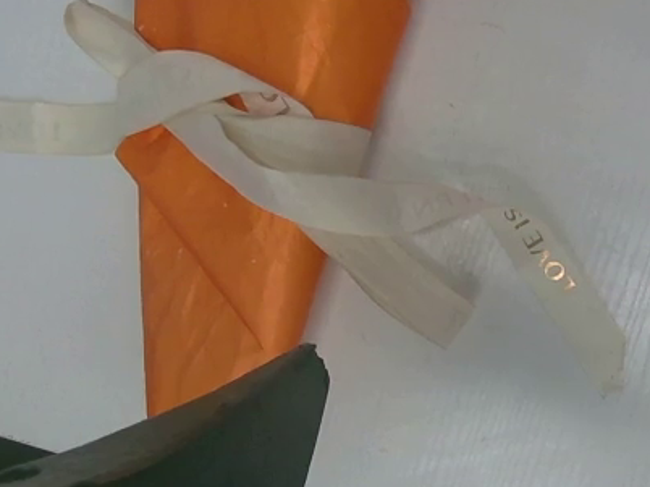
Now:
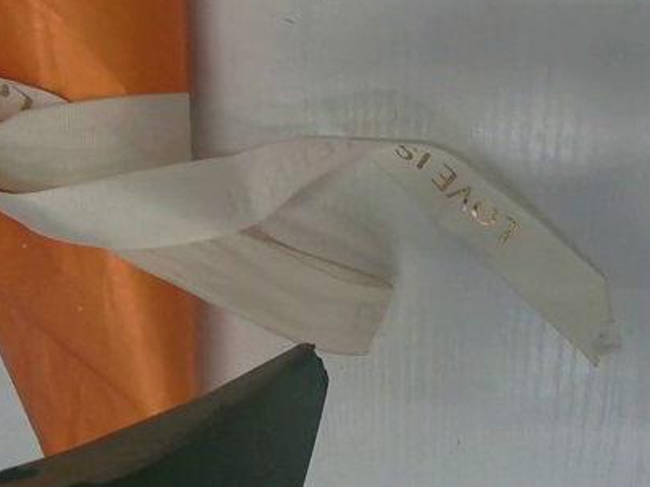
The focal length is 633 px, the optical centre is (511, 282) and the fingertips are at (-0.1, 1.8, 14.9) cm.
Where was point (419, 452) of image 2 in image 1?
[452, 439]
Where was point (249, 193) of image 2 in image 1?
[401, 213]
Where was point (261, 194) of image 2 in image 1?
[409, 216]
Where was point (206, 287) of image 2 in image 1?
[358, 268]
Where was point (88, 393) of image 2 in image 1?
[218, 330]
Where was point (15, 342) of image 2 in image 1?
[168, 277]
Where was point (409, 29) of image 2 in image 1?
[534, 135]
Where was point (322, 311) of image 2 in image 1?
[433, 308]
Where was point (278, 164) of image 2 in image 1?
[426, 198]
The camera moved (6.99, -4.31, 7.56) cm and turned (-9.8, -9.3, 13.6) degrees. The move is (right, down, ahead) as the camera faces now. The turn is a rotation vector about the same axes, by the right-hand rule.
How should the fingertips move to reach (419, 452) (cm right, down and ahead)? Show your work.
Same point in image 1: (452, 439)
Lens distortion: small
Without the rotation = (452, 439) rotated by (9.8, 9.3, -13.6) degrees = (579, 326)
Disparity in x = 579 − 419 = 160 px
Pixels from centre = 579 − 511 = 68 px
Depth = (focal length × move right − pixels from centre × move ahead) ÷ disparity = (633 × 6.99 − 68 × 7.56) ÷ 160 = (4424.67 − 514.08) ÷ 160 = 3910.59 ÷ 160 = 24.4 cm
Right of the camera = (x − centre x) × depth ÷ focal length = (419 − 511) × 24.4 ÷ 633 = -3.5 cm
Down from the camera = (y − centre y) × depth ÷ focal length = (452 − 282) × 24.4 ÷ 633 = 6.6 cm
From the fingertips = (right, down, depth) − fingertips = (-3.5, 6.6, 24.4) − (-0.1, 1.8, 14.9) = (-3.4, 4.8, 9.5) cm
Between the fingers? no
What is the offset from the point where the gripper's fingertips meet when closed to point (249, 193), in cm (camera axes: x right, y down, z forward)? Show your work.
Same point in image 1: (401, 213)
Lens distortion: small
Without the rotation = (401, 213) rotated by (9.8, 9.3, -13.6) degrees = (476, 120)
Disparity in x = 476 − 249 = 227 px
Pixels from centre = 476 − 511 = -35 px
Depth = (focal length × move right − pixels from centre × move ahead) ÷ disparity = (633 × 6.99 − (-35) × 7.56) ÷ 227 = (4424.67 − (-264.6)) ÷ 227 = 4689.27 ÷ 227 = 20.7 cm
Right of the camera = (x − centre x) × depth ÷ focal length = (249 − 511) × 20.7 ÷ 633 = -8.6 cm
Down from the camera = (y − centre y) × depth ÷ focal length = (193 − 282) × 20.7 ÷ 633 = -2.9 cm
From the fingertips = (right, down, depth) − fingertips = (-8.6, -2.9, 20.7) − (-0.1, 1.8, 14.9) = (-8.5, -4.7, 5.8) cm
Between the fingers? no
